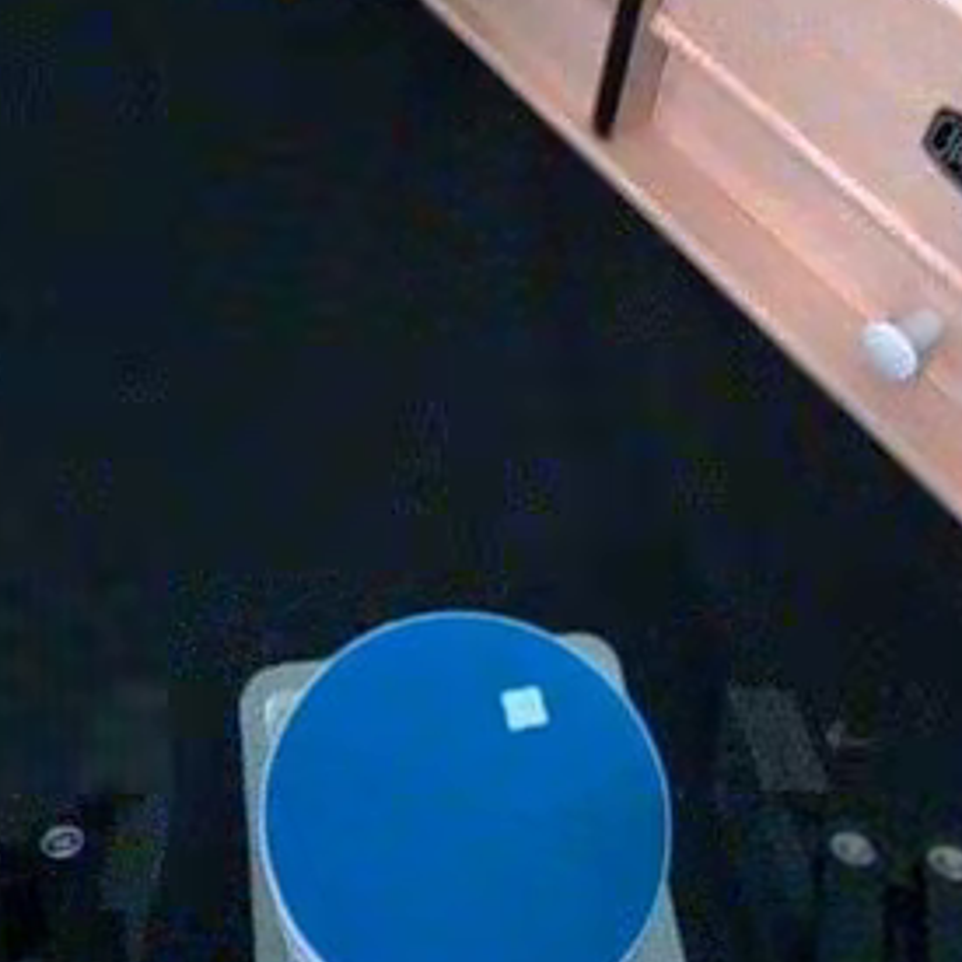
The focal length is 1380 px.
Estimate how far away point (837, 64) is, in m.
0.243
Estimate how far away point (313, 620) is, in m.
0.249
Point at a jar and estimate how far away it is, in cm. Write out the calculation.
Position in the image: (467, 809)
Edges: (244, 842), (674, 818)
Size in pixels = sqrt((674 - 244)^2 + (842 - 818)^2) = 431 px
True size: about 5.6 cm
Depth = focal length * true size / size in pixels = 1380 * 5.6 / 431 = 17.9 cm
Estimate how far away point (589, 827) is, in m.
0.178
